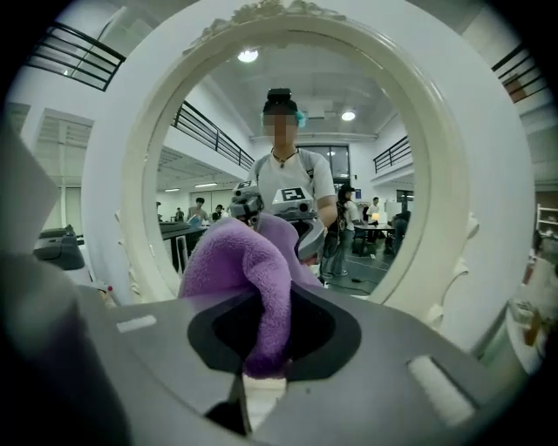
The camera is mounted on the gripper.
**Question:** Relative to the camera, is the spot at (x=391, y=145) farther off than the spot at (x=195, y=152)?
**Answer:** yes

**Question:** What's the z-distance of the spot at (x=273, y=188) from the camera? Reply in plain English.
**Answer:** Roughly 64 centimeters from the viewpoint.

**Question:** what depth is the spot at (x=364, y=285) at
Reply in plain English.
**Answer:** Roughly 184 centimeters.

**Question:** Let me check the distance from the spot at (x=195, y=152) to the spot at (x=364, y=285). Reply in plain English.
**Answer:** Approximately 446 centimeters.

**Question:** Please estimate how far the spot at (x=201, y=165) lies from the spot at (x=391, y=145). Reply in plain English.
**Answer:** I get 663 centimeters.

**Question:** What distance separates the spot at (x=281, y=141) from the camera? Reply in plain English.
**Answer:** Roughly 56 centimeters.

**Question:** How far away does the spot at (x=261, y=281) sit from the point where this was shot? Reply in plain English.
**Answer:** Its depth is about 8 centimeters.

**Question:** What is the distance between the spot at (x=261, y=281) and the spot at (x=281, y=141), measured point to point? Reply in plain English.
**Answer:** I'd say 62 centimeters.

